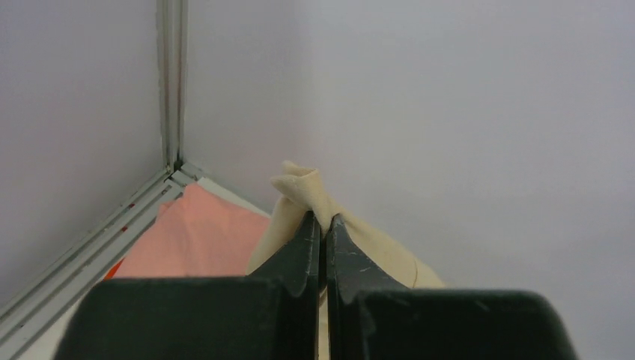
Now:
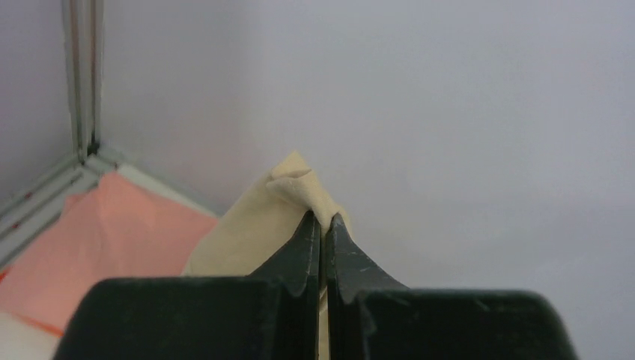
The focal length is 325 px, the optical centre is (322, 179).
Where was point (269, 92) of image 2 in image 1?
[322, 105]
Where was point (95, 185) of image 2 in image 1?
[180, 194]
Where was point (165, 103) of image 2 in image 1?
[235, 121]
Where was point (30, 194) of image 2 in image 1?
[133, 204]
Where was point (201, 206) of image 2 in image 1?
[266, 212]
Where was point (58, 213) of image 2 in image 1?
[153, 219]
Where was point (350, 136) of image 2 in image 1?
[398, 140]
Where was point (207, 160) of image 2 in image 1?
[270, 170]
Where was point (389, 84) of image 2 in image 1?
[433, 88]
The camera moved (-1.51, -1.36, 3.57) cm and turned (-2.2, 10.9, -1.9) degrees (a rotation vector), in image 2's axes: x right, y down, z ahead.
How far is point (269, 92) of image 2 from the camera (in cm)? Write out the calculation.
In image 1: (322, 105)
Lens distortion: small
Corrected for the turn = (322, 105) rotated by (2.2, -10.9, 1.9) degrees = (262, 89)
Disparity in x = 262 - 269 = -7 px, too small to triangulate
Estimated depth ~ 43.7 cm
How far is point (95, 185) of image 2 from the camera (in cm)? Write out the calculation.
In image 1: (180, 194)
Lens distortion: small
Corrected for the turn = (180, 194) rotated by (2.2, -10.9, 1.9) degrees = (99, 176)
Disparity in y = 176 - 185 = -9 px, too small to triangulate
Estimated depth ~ 56.9 cm
